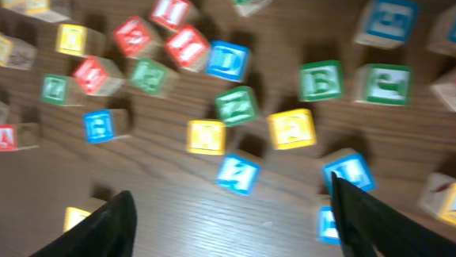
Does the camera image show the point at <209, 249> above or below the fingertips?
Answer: below
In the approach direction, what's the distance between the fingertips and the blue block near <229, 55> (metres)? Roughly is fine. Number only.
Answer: 0.15
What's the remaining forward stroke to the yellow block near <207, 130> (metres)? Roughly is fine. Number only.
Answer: 0.13
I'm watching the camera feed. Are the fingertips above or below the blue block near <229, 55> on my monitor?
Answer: below
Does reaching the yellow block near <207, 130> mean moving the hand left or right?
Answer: left
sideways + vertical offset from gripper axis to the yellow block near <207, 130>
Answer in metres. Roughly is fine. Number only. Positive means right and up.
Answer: (-0.02, -0.04)
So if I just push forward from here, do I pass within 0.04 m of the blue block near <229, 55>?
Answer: yes
